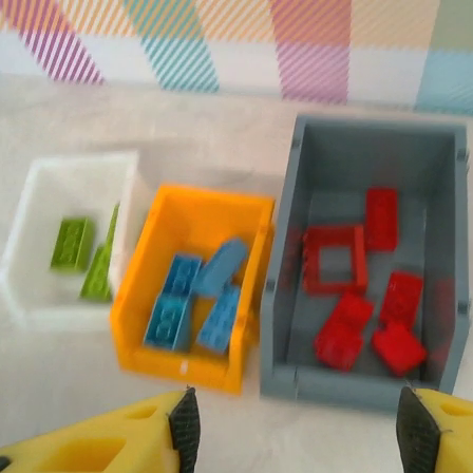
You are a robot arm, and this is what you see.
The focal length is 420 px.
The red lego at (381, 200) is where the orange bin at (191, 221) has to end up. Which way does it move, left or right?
right

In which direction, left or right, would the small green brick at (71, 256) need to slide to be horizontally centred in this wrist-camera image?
right

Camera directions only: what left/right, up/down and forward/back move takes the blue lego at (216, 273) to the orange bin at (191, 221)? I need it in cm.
left: 3.4, then up: 5.5, then forward: 3.8

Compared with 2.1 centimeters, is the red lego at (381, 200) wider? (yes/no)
yes

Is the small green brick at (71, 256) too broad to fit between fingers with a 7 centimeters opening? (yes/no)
no

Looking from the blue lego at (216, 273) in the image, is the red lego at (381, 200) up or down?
up

